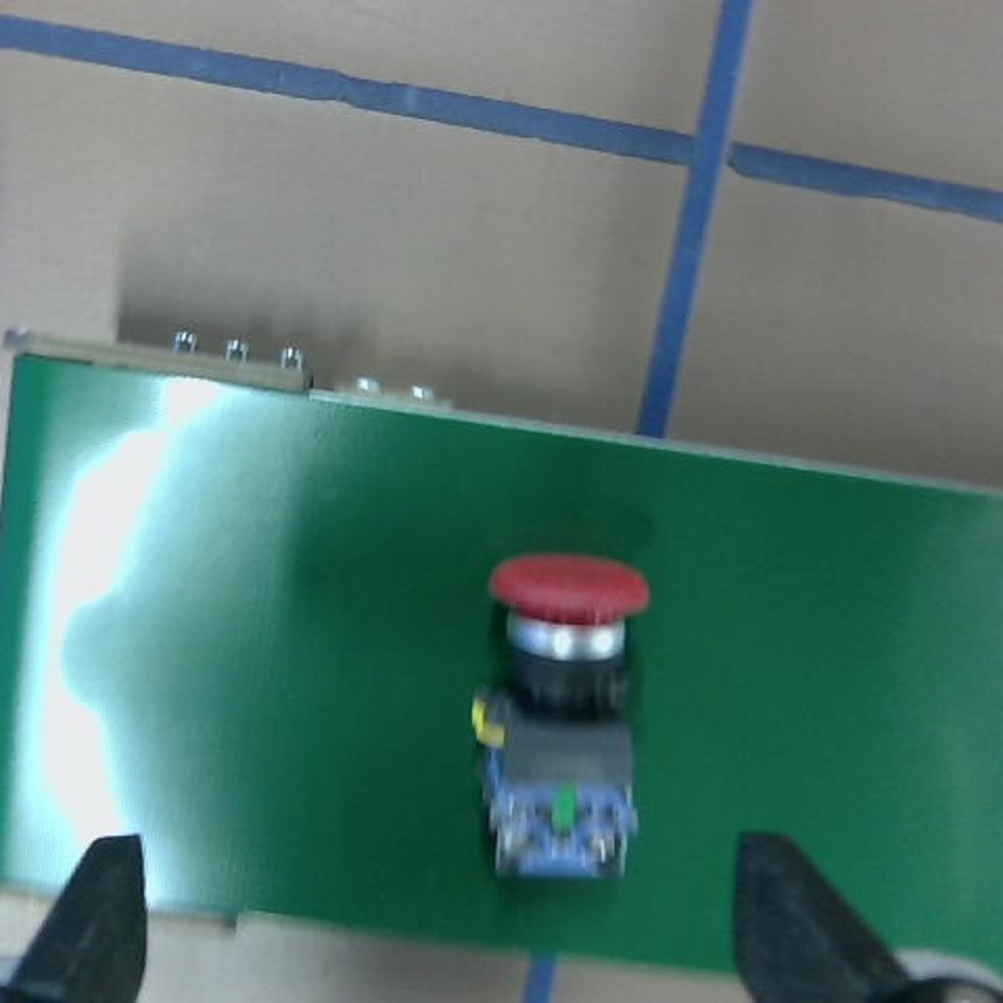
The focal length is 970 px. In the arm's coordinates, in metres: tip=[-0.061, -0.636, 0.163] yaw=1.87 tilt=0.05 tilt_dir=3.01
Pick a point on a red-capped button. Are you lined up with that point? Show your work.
Red-capped button: at (573, 590)
Where the gripper would land: (412, 688)
Gap right in the image ≈ 0.041 m
Gap up in the image ≈ 0.028 m
Image right, in the arm's axes = (cos(yaw), sin(yaw)) = (cos(1.87), sin(1.87)) = (-0.295, 0.956)
Image up, in the arm's axes = (-sin(yaw), cos(yaw)) = (-0.956, -0.295)
Move = gap right × image right + gap up × image up = 0.041 × (-0.295, 0.956) + 0.028 × (-0.956, -0.295) = (-0.039, 0.031) m
Target = tip + move = (-0.061, -0.636) + (-0.039, 0.031) = (-0.100, -0.605) m
Distance to move = √((-0.039)² + 0.031²) = 0.050 m
Lined up (within 0.02 m)? 0.050 ≥ 0.02, so no
